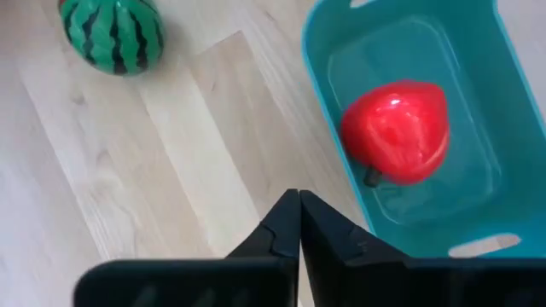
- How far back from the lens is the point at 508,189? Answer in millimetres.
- Approximately 168 mm.
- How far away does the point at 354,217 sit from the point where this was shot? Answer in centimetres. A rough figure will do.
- Approximately 19 cm.
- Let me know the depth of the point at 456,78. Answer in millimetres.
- Approximately 173 mm.
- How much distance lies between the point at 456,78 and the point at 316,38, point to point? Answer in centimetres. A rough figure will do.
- Approximately 9 cm.
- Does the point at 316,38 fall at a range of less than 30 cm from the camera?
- Yes.
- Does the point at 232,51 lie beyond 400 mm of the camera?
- No.
